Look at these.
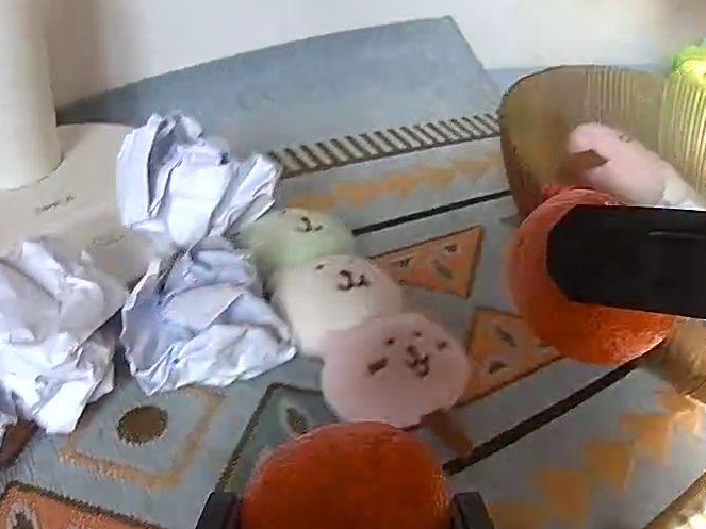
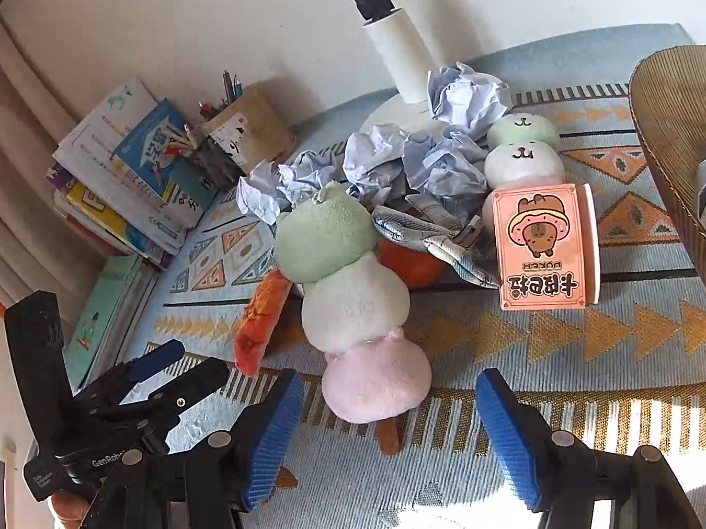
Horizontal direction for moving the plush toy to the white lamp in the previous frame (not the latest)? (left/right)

left

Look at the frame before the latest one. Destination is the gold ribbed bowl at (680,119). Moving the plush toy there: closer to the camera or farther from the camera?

farther

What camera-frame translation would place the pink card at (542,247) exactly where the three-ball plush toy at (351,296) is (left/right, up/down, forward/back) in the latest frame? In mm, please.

left 83, down 21, forward 12

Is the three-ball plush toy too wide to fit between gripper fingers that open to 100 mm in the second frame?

No

